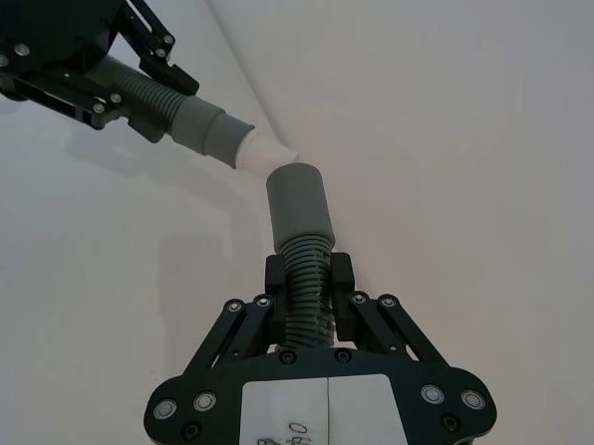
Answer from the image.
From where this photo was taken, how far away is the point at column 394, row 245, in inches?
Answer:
15.4 in.
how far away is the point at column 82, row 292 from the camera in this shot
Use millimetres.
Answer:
The point at column 82, row 292 sits about 257 mm away.
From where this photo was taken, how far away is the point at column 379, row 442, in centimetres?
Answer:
Roughly 9.5 cm.
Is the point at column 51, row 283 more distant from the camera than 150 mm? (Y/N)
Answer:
Y.
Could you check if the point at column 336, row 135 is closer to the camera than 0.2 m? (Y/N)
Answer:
N.
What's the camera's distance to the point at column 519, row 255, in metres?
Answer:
Roughly 0.316 m from the viewpoint.
